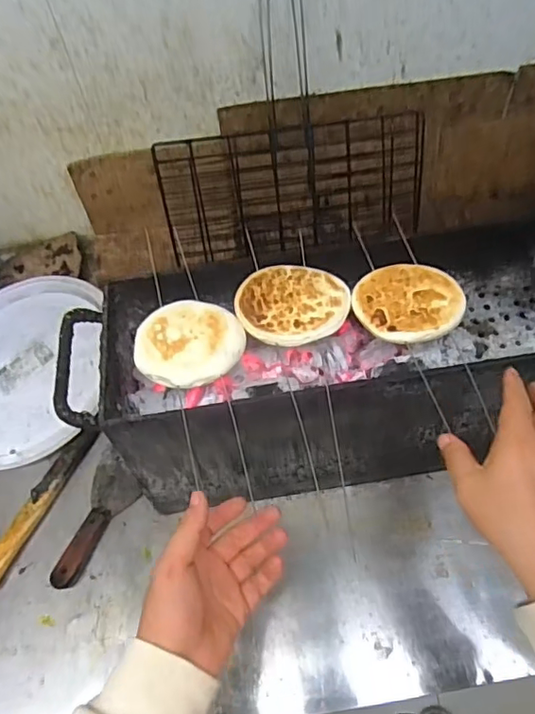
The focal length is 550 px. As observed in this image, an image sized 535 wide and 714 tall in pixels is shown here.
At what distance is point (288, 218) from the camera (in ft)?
3.191

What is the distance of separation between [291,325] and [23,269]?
24.55 inches

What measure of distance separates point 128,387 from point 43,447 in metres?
0.235

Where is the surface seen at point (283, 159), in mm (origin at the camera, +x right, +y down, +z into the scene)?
(27, -318, 922)

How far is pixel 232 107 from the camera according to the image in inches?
33.63

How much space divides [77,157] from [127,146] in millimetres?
79

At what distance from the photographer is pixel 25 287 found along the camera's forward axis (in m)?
0.930

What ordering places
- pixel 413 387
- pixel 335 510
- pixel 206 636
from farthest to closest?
pixel 335 510 → pixel 413 387 → pixel 206 636

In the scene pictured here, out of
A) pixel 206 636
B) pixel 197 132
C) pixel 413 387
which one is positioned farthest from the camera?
pixel 197 132

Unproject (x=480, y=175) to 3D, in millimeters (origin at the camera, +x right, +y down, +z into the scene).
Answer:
(375, -317, 978)

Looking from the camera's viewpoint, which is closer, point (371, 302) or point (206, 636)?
point (206, 636)

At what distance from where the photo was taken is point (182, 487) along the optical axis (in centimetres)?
66.3

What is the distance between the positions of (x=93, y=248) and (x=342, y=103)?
1.563ft

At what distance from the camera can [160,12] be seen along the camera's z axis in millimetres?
752

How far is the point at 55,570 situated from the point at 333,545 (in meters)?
0.350

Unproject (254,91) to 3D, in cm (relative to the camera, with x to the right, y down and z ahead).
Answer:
(-1.7, -38.7, 84.2)

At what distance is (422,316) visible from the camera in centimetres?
56.4

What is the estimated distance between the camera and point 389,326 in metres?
0.556

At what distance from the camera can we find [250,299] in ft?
1.903

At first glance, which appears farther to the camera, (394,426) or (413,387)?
(394,426)

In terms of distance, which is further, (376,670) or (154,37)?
(154,37)

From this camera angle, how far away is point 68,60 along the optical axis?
0.778 metres

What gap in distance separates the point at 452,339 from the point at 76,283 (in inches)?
24.01
